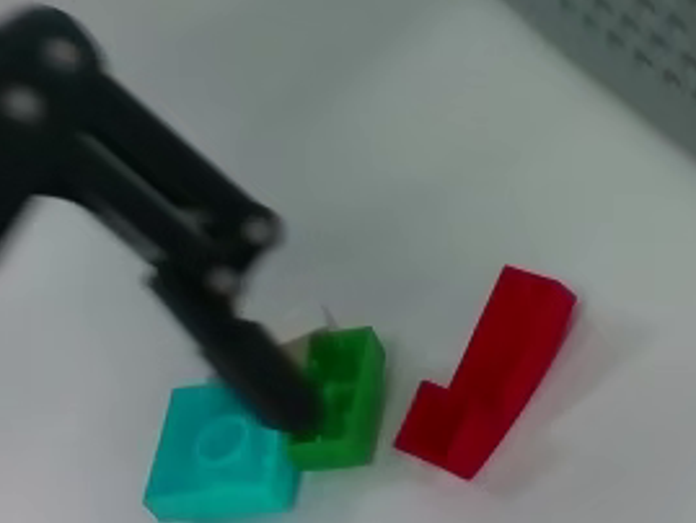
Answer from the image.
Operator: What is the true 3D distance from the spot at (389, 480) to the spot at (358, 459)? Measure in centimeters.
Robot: approx. 0.8 cm
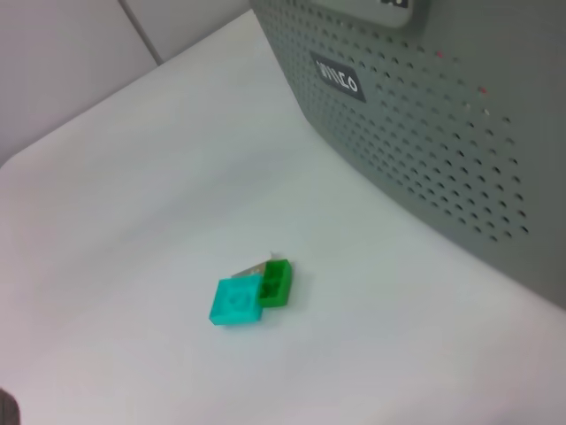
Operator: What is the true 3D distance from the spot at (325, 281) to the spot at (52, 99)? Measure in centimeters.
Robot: approx. 50.2 cm
